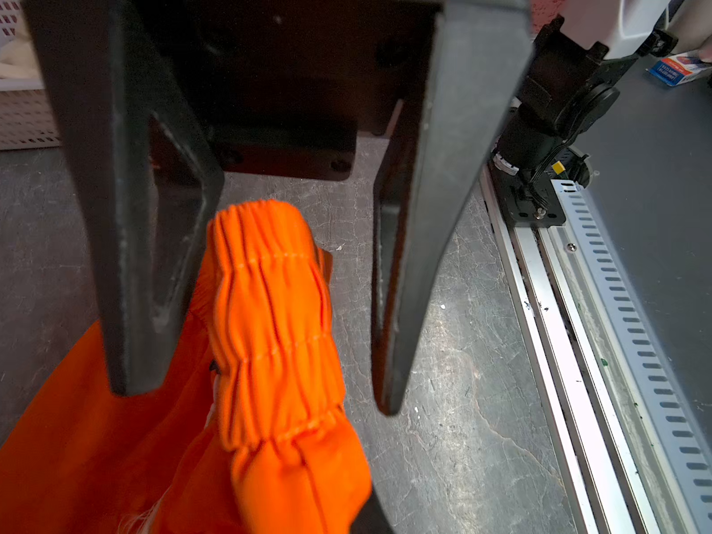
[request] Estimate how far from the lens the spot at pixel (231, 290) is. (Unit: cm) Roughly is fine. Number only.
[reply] 6
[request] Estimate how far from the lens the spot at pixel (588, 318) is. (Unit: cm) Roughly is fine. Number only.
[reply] 34
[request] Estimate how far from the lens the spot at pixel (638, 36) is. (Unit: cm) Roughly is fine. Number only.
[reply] 27
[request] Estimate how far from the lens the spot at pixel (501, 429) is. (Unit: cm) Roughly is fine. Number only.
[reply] 28
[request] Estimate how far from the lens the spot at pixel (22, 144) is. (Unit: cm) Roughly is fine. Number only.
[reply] 33
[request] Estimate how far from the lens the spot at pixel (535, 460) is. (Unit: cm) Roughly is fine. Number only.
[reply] 28
